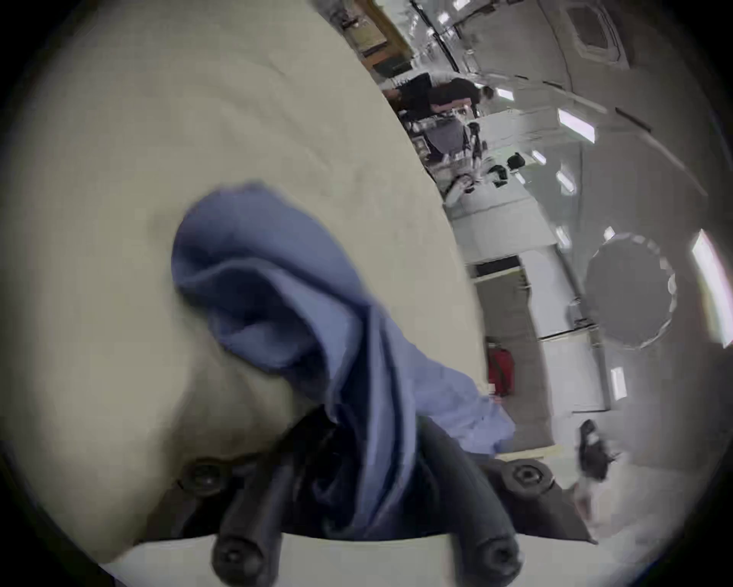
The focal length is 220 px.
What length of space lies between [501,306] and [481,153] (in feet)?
5.559

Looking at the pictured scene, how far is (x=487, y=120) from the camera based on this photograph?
369.6 centimetres

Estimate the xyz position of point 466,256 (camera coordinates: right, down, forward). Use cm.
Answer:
(145.1, -54.7, 291.4)

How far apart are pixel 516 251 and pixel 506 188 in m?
1.440

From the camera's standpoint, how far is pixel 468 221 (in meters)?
3.146

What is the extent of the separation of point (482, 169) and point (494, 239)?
3.621 feet

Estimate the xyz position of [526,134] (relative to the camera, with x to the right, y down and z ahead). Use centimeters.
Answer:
(408.7, -409.2, 353.5)

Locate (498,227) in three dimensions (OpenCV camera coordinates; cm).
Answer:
(198.5, -101.5, 280.4)

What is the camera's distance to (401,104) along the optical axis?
2.039 metres

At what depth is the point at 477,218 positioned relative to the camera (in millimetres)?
3075

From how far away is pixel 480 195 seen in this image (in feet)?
10.716

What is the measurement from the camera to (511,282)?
1273mm

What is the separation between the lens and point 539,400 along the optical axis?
805 mm

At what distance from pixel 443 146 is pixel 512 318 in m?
2.441

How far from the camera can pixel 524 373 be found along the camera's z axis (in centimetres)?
93.1

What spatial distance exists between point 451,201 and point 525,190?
5.793ft

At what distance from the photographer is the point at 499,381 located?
902 mm

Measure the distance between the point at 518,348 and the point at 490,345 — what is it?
171 mm
